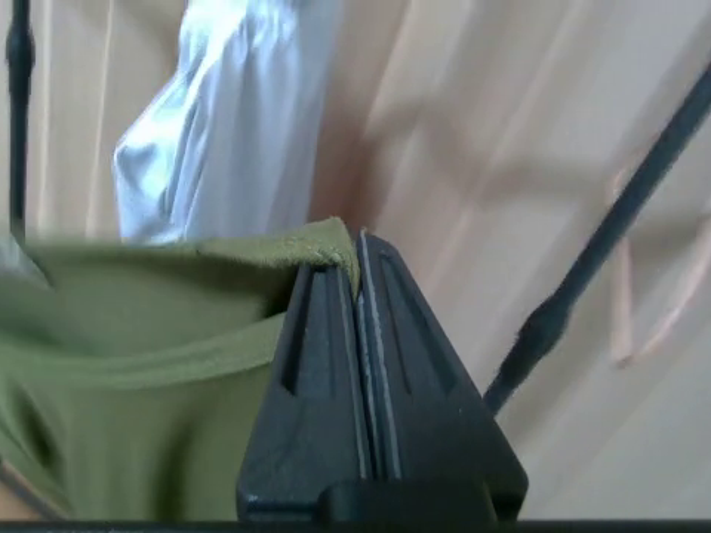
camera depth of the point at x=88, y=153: 760 millimetres
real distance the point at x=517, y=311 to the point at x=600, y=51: 340 millimetres
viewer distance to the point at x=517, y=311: 700 millimetres
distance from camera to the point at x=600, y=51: 540 millimetres
